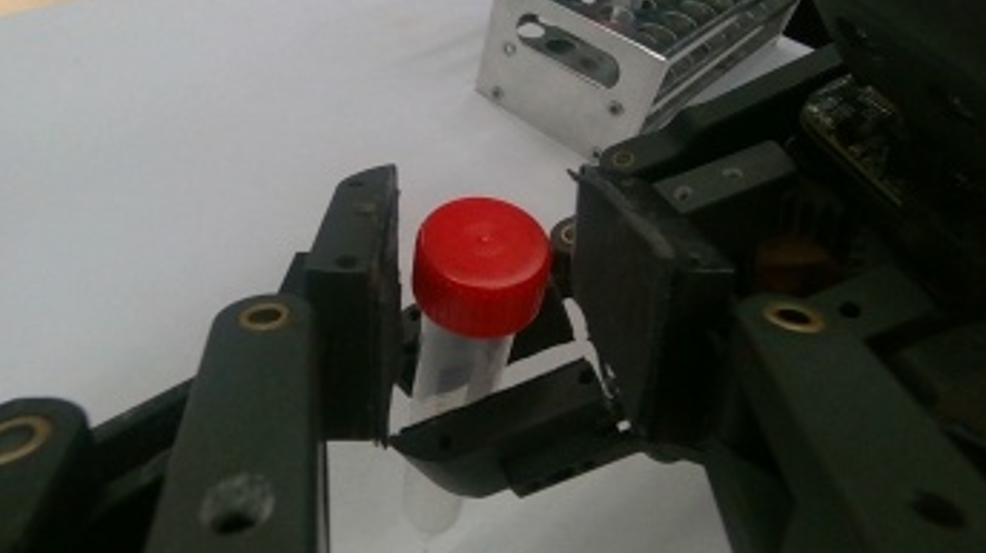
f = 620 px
What gripper opening do I need for the red cap at [480, 273]? In centimeters, please. Just the number. -> 2.1
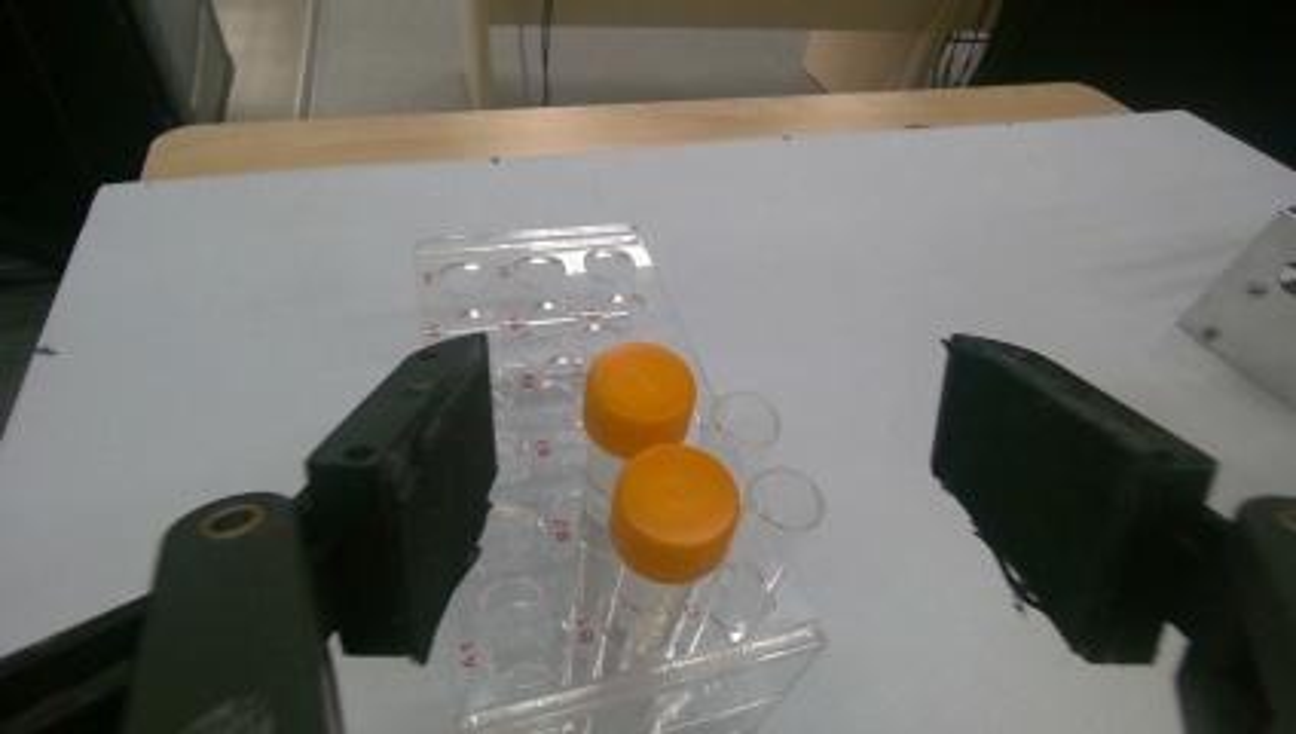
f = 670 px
What gripper opening do I need for the round orange cap at [673, 524]? In centimeters, please. Just the number. -> 2.0
